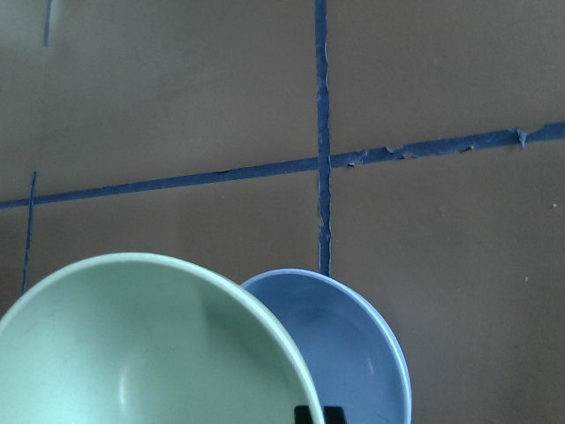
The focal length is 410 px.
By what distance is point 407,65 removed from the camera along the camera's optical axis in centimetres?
28.2

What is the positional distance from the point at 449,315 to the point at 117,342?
0.623 ft

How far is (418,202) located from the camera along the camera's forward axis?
26.8 centimetres

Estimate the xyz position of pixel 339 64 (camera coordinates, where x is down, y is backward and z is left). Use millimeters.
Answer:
(-110, -308, -42)

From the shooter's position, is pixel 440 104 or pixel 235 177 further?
pixel 235 177

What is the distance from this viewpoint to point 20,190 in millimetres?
530

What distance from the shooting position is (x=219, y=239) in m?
0.350

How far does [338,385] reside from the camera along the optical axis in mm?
267

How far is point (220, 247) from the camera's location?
348 millimetres

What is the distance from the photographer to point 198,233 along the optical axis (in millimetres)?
363

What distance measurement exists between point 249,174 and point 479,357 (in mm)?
211

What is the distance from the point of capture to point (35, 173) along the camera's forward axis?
514mm

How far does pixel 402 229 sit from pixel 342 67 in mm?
129

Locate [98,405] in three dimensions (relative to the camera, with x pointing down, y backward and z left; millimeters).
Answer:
(90, -188, 85)

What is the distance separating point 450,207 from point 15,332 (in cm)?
24.1

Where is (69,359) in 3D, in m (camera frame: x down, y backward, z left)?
(0.067, -0.183, 0.096)

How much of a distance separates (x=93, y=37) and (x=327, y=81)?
0.325 metres

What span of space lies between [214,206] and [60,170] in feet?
0.811

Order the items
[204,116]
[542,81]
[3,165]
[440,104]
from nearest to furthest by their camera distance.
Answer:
[542,81] → [440,104] → [204,116] → [3,165]

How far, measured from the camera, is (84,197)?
1.492 ft

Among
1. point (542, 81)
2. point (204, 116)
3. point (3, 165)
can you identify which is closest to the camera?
point (542, 81)

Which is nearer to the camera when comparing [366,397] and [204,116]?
[366,397]

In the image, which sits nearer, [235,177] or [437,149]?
[437,149]
